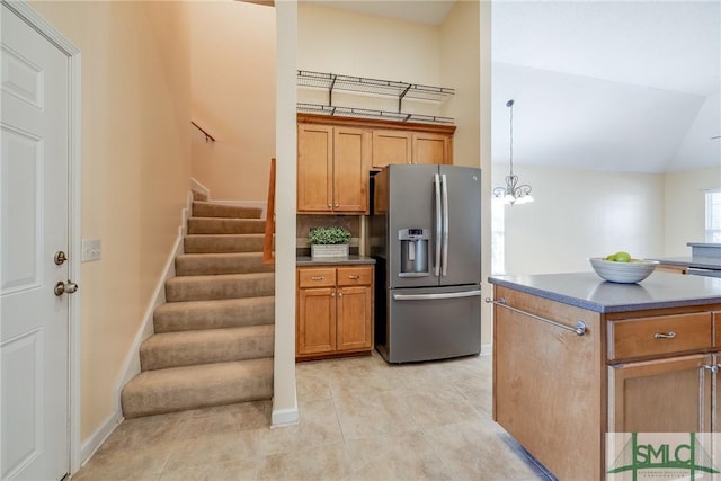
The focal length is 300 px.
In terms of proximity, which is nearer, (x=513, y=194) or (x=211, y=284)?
(x=211, y=284)

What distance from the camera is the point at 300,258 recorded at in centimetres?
322

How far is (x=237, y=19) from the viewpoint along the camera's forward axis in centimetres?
445

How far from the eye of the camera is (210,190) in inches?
176

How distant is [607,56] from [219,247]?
18.3ft

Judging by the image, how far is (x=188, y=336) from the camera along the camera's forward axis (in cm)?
237

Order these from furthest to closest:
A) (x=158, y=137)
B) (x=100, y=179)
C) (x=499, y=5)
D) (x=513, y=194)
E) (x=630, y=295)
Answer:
(x=513, y=194)
(x=499, y=5)
(x=158, y=137)
(x=100, y=179)
(x=630, y=295)

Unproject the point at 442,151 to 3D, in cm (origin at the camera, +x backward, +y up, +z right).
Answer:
(-352, 103, 95)

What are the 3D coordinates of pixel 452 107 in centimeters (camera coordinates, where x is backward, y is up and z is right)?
(-360, 158, 109)

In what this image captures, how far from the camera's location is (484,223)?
3.06m

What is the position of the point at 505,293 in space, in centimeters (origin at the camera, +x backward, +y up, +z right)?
(-171, -30, 82)

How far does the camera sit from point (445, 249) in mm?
2828

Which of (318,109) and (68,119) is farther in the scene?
(318,109)

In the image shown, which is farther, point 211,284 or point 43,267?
point 211,284

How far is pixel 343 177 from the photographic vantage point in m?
3.26

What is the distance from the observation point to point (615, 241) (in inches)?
271

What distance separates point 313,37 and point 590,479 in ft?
14.2

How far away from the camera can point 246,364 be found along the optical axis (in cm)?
230

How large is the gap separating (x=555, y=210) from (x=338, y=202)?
5429 mm

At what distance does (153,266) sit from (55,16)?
5.49 ft

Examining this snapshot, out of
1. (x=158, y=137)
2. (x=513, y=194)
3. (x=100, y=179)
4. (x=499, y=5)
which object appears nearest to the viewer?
(x=100, y=179)

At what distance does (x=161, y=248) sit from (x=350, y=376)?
6.55 ft

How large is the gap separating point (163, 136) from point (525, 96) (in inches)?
199
